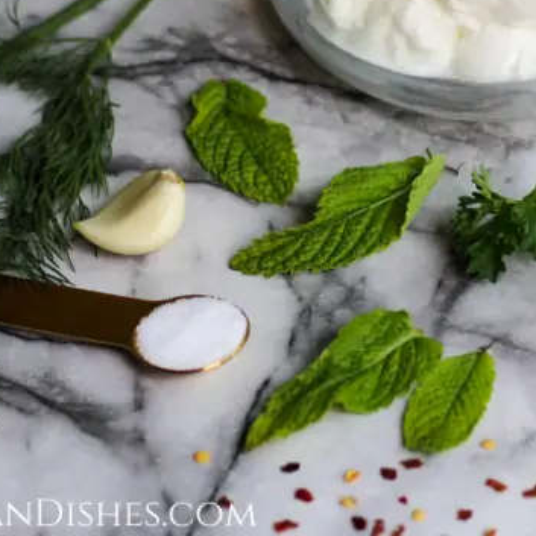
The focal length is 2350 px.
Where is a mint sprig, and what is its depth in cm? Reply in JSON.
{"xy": [380, 383], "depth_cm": 63.0}
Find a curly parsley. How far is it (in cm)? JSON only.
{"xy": [510, 223], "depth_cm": 64.8}
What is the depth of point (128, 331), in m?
0.64
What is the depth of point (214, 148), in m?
0.70
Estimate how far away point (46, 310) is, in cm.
64.6
